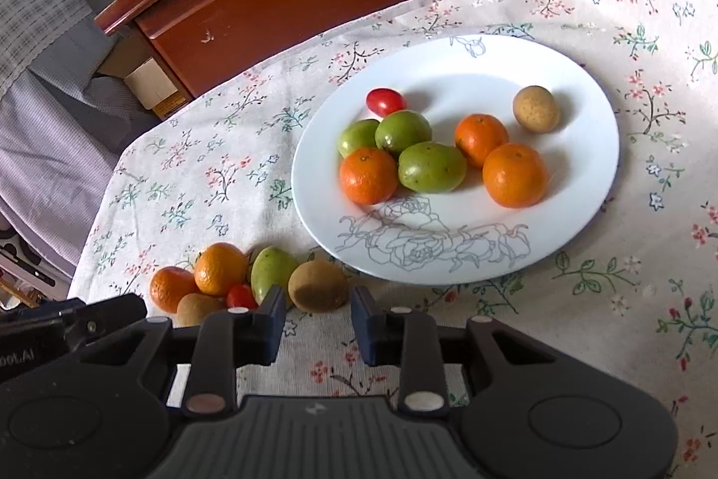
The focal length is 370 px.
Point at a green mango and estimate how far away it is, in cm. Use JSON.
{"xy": [272, 272], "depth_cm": 18.8}
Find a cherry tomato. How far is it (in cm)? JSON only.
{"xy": [240, 297], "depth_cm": 19.6}
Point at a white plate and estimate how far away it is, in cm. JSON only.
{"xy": [583, 191], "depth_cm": 14.2}
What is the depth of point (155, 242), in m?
0.296
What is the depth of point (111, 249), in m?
0.322
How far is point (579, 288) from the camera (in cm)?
12.9
